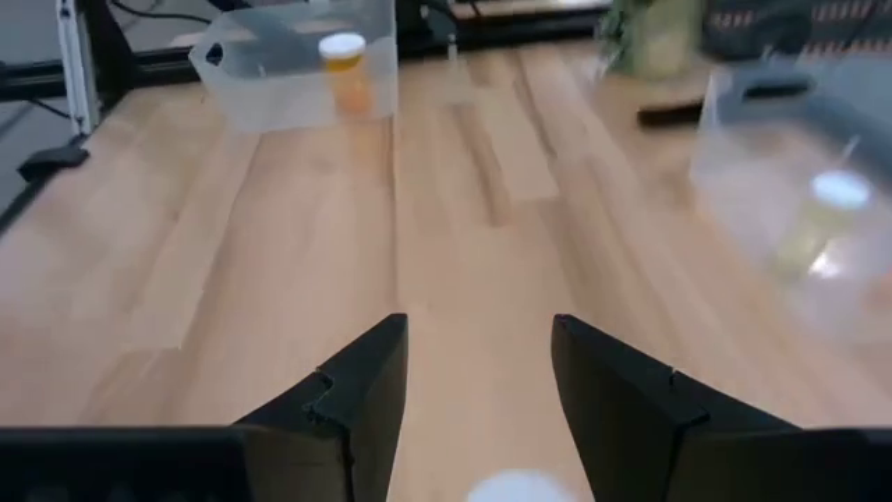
Compared with the jaws, the white cap @ (x=342, y=46) is off to the left.
The gripper's remaining advance to be level with the white cap @ (x=342, y=46) is 377 mm.
